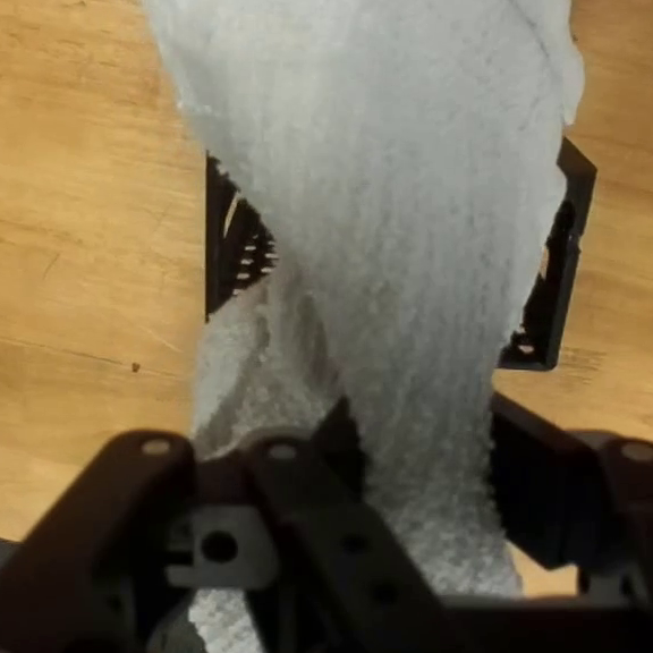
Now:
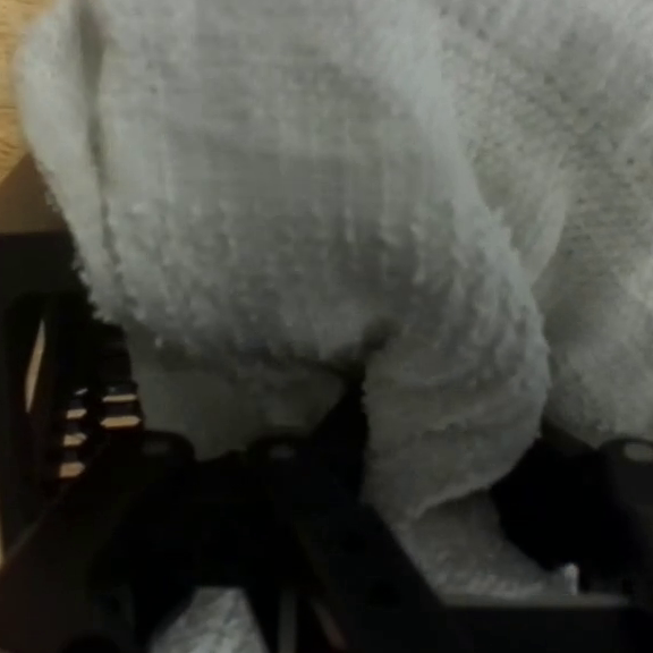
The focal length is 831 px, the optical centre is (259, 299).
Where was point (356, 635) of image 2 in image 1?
on the gripper
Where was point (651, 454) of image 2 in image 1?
on the gripper
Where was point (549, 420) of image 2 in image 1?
moved
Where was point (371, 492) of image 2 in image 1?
on the gripper
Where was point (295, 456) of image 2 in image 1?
on the gripper
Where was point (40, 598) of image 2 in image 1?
on the gripper
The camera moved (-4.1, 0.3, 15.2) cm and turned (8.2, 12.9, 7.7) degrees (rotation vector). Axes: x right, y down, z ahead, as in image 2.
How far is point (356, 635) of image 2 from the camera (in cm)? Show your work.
In image 1: it moves with the camera, so can't triangulate
Depth: about 8.2 cm
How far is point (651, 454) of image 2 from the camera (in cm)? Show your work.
In image 1: it moves with the camera, so can't triangulate
Depth: about 12.4 cm
